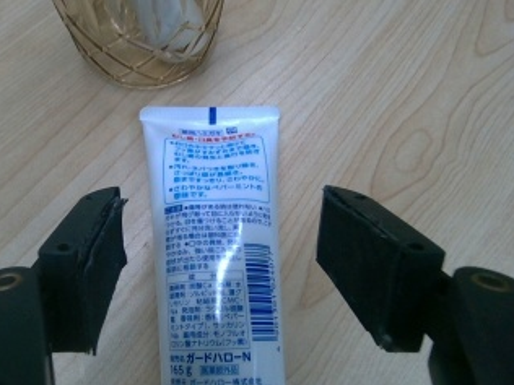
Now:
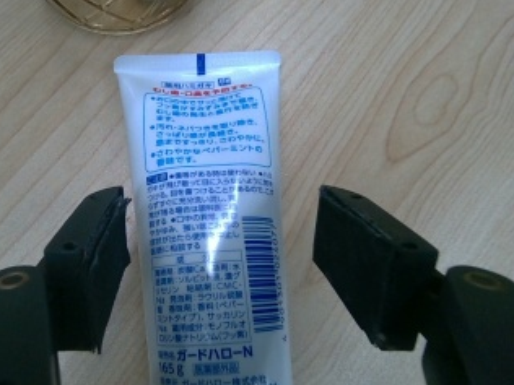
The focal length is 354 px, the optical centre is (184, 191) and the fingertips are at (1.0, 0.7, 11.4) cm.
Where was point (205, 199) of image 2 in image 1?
[213, 227]
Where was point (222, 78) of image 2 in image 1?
[229, 128]
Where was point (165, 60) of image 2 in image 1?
[182, 111]
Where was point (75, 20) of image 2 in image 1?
[108, 76]
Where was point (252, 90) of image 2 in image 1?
[255, 138]
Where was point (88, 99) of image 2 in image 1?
[116, 141]
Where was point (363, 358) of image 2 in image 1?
[351, 378]
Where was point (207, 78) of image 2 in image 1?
[217, 127]
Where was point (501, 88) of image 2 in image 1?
[469, 142]
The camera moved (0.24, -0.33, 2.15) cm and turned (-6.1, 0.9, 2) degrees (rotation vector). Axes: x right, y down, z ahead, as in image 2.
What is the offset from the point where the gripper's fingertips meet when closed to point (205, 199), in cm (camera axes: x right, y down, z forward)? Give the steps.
Match in image 1: (213, 227)
Lens distortion: small
With the camera's turn undone = (213, 227) rotated by (6.1, -0.9, -2) degrees = (208, 188)
Shift in y = 188 - 199 = -11 px
Pixels from centre = 188 - 191 = -3 px
Depth = (focal length · move down - pixels from centre · move ahead) / shift = (354 · (-0.33) - (-3) · 2.15) / (-11) = (-116.82 - (-6.45)) / (-11) = -110.37 / (-11) = 10.0 cm
Right of the camera = (x - centre x) · depth / focal length = (205 - 184) · 10.0 / 354 = 0.6 cm
Down from the camera = (y - centre y) · depth / focal length = (199 - 191) · 10.0 / 354 = 0.2 cm
From the fingertips = (right, down, depth) - fingertips = (0.6, 0.2, 10.0) - (1.0, 0.7, 11.4) = (-0.4, -0.5, -1.4) cm
Between the fingers? yes
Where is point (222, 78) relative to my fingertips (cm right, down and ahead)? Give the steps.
Match in image 1: (229, 128)
Lens distortion: small
With the camera's turn undone = (229, 128) rotated by (6.1, -0.9, -2) degrees = (221, 87)
Shift in y = 87 - 78 = 9 px, too small to triangulate
Depth by eye ≈ 13.1 cm
Right of the camera = (x - centre x) · depth / focal length = (222 - 184) · 13.1 / 354 = 1.4 cm
Down from the camera = (y - centre y) · depth / focal length = (78 - 191) · 13.1 / 354 = -4.2 cm
From the fingertips = (right, down, depth) - fingertips = (1.4, -4.2, 13.1) - (1.0, 0.7, 11.4) = (0.4, -4.9, 1.7) cm
Between the fingers? no
